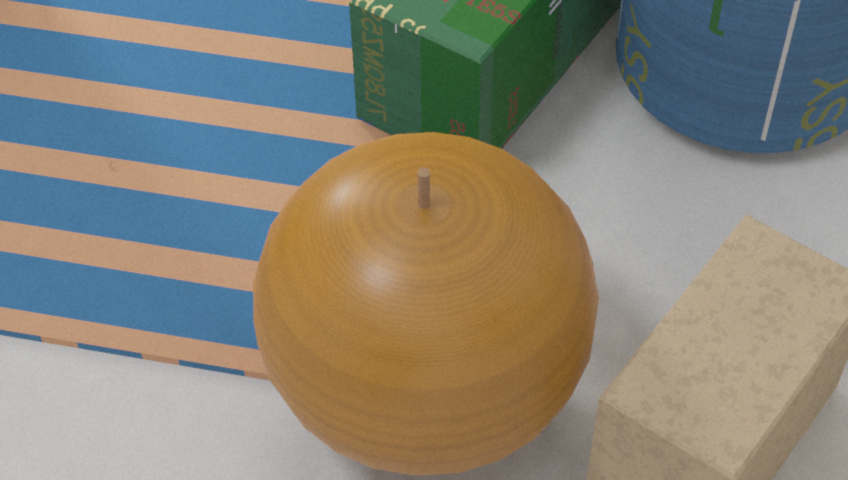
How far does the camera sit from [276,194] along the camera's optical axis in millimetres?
410

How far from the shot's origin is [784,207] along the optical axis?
0.410m

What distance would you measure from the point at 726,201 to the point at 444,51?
88mm

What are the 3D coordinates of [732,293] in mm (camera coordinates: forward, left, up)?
(339, -67, -12)

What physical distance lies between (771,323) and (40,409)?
173mm

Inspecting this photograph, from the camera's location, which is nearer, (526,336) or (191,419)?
(526,336)

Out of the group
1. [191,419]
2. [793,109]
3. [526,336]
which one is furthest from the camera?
[793,109]

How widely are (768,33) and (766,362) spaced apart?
0.092 metres

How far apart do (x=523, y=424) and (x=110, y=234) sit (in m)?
0.134

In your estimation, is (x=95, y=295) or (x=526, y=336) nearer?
(x=526, y=336)

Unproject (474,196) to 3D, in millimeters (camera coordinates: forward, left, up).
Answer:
(320, -10, 9)

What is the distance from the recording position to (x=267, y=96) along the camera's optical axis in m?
0.432

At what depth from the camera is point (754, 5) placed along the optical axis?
1.222 ft

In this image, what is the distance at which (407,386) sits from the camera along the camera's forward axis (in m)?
0.311

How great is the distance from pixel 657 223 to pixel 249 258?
4.19 inches

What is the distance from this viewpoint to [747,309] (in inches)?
13.25

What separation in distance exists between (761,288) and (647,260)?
0.204 feet

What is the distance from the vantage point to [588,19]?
432 mm

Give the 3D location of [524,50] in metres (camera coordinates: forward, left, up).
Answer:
(0.399, -0.026, 0.049)

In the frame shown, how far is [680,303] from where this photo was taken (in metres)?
0.338

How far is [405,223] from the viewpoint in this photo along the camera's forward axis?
1.034 feet

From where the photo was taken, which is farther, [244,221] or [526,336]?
[244,221]

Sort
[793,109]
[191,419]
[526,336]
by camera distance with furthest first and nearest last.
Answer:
[793,109] > [191,419] > [526,336]
